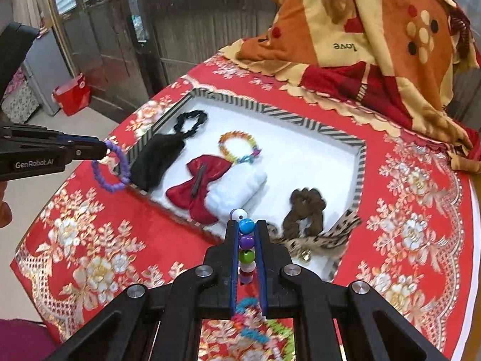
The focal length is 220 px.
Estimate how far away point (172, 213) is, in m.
0.262
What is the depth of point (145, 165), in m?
0.293
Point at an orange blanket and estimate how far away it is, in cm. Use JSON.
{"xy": [361, 29], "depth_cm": 39.4}
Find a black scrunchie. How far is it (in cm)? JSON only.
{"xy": [163, 149], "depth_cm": 31.2}
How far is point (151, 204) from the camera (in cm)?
28.7
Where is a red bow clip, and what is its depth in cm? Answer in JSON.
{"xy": [206, 168], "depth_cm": 31.0}
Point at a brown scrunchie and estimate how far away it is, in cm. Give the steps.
Pixel: (307, 204)
Edges: (288, 212), (323, 216)
Span in pixels = √((323 - 288)² + (216 - 212)²) = 35 px
Actual span ≈ 4.3 cm
Distance = focal length · actual span / span in pixels = 220 · 4.3 / 35 = 27.0 cm
